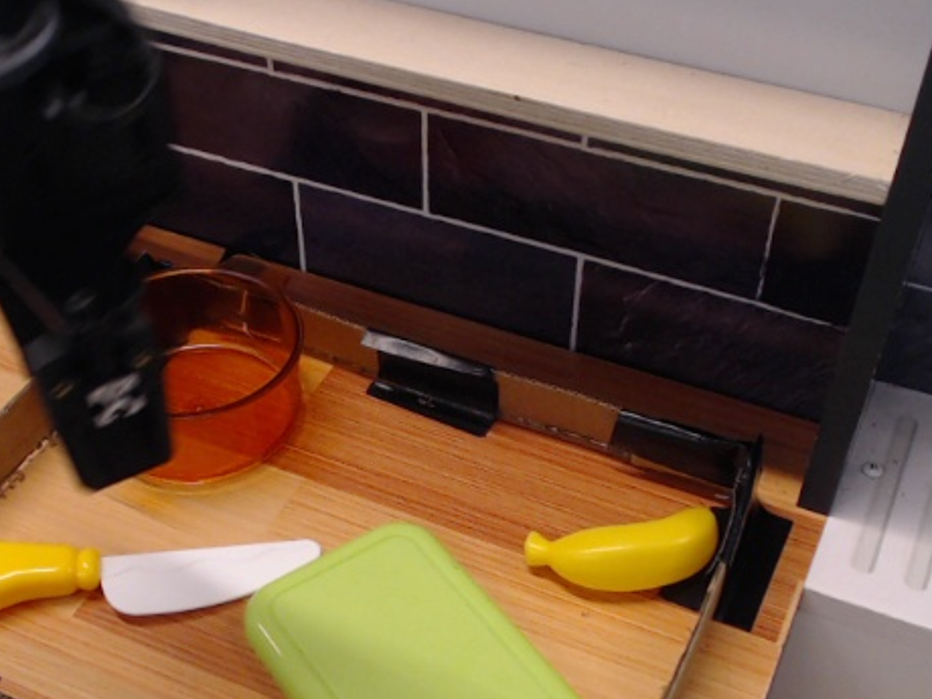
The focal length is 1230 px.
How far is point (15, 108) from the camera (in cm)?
27.0
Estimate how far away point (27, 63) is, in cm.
26.1
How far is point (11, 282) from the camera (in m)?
0.34
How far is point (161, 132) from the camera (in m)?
0.29
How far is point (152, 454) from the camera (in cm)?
32.7
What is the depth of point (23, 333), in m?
0.36
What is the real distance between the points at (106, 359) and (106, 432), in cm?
3.7
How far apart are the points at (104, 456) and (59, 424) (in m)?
0.03
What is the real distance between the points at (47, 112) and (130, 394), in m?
0.07
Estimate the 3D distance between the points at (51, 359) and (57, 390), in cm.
0.8
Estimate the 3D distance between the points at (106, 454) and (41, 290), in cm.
5.5
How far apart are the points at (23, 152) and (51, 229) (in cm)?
2.1
